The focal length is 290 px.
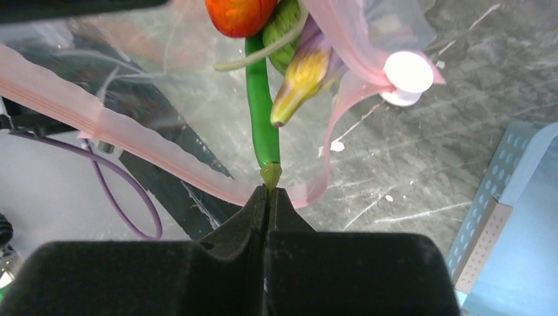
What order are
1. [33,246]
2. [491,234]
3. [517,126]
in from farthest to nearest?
[33,246] > [517,126] > [491,234]

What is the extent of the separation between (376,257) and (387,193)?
11.70 inches

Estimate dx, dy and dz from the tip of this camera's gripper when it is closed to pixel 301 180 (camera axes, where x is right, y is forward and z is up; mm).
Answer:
(27, 189, -9)

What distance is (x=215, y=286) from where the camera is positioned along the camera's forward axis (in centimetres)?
4.3

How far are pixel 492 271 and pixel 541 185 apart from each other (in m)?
0.099

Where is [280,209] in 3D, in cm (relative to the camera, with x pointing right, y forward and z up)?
(-0.1, 10.7, -2.0)

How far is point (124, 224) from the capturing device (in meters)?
0.449

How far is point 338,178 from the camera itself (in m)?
0.323

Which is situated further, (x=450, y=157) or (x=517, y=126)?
(x=450, y=157)

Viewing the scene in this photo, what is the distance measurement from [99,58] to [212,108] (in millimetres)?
182

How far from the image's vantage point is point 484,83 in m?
0.259

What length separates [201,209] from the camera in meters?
0.390

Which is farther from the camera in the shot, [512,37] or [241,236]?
[512,37]

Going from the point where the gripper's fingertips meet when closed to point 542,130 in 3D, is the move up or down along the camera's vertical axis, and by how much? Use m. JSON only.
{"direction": "up", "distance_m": 0.036}

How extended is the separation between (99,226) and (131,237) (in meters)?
0.069

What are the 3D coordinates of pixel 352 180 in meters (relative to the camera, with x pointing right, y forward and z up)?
(0.076, 0.319, -0.027)

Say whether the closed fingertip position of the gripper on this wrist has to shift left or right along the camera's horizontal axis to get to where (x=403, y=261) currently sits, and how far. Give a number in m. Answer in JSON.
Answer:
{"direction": "right", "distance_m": 0.019}

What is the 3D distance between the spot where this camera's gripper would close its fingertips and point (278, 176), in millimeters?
10

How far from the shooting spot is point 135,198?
42.7cm

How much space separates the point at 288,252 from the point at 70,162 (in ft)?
1.799

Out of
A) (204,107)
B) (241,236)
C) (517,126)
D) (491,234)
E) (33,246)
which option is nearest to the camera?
(241,236)

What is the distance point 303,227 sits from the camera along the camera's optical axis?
0.088 m

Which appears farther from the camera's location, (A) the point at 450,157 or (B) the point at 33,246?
(B) the point at 33,246

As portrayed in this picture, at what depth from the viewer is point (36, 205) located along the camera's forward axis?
0.512 metres

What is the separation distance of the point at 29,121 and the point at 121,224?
241mm

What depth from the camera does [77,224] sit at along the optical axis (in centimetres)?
48.8

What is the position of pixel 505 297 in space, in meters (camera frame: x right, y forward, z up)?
(0.229, 0.292, -0.146)
